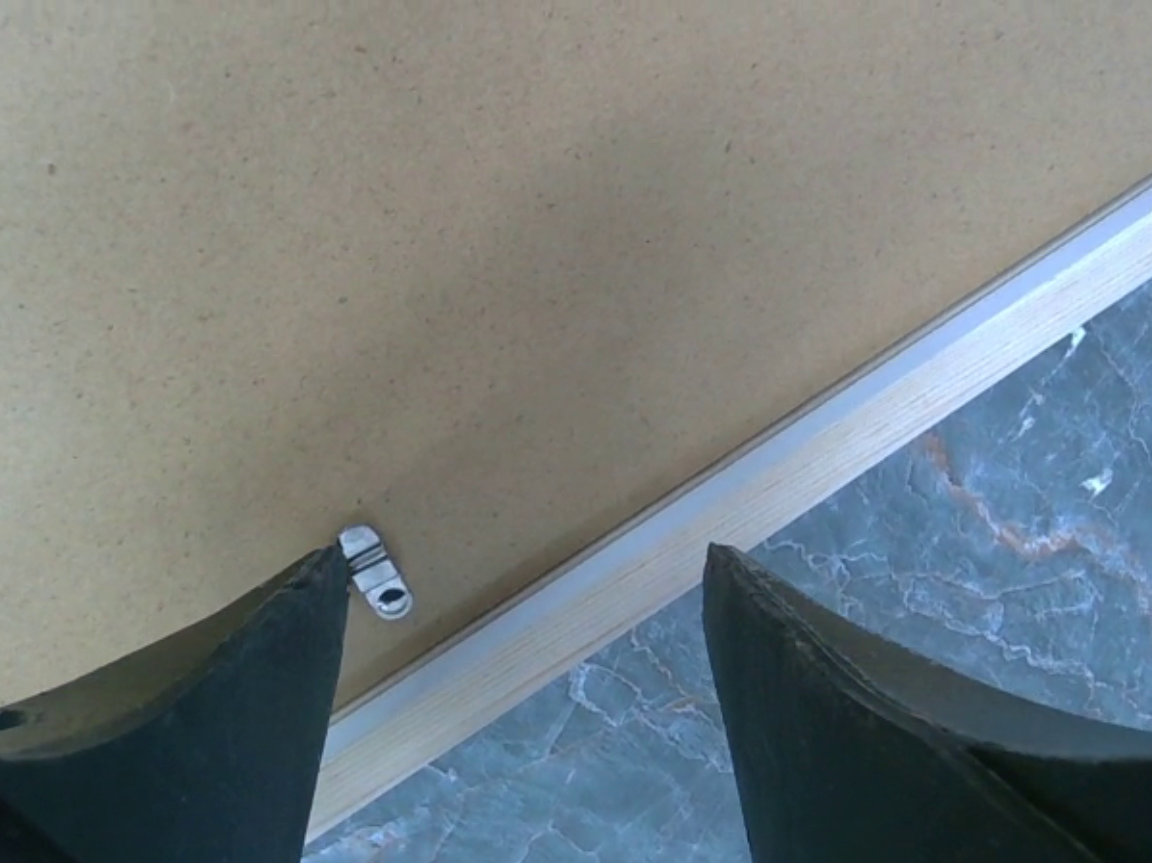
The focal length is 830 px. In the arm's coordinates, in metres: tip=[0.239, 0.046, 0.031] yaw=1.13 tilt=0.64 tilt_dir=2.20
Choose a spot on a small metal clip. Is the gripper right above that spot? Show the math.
Small metal clip: at (378, 578)
Spot straight below the gripper: (496, 527)
Gap right in the image ≈ -0.023 m
Gap up in the image ≈ -0.007 m
Image right, in the arm's axes = (cos(yaw), sin(yaw)) = (cos(1.13), sin(1.13)) = (0.427, 0.904)
Image up, in the arm's axes = (-sin(yaw), cos(yaw)) = (-0.904, 0.427)
Move = gap right × image right + gap up × image up = -0.023 × (0.427, 0.904) + (-0.007) × (-0.904, 0.427) = (-0.003, -0.024) m
Target = tip + move = (0.239, 0.046) + (-0.003, -0.024) = (0.236, 0.022) m
Distance to move = √((-0.003)² + (-0.024)²) = 0.024 m
Lined up (within 0.02 m)? 0.024 ≥ 0.02, so no
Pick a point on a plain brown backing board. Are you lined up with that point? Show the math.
Plain brown backing board: at (207, 280)
Spot straight below the gripper: (496, 527)
Gap right in the image ≈ -0.047 m
Gap up in the image ≈ 0.051 m
Image right, in the arm's axes = (cos(yaw), sin(yaw)) = (cos(1.13), sin(1.13)) = (0.427, 0.904)
Image up, in the arm's axes = (-sin(yaw), cos(yaw)) = (-0.904, 0.427)
Move = gap right × image right + gap up × image up = -0.047 × (0.427, 0.904) + 0.051 × (-0.904, 0.427) = (-0.066, -0.021) m
Target = tip + move = (0.239, 0.046) + (-0.066, -0.021) = (0.173, 0.025) m
Distance to move = √((-0.066)² + (-0.021)²) = 0.069 m
Lined up (within 0.02 m)? 0.069 ≥ 0.02, so no
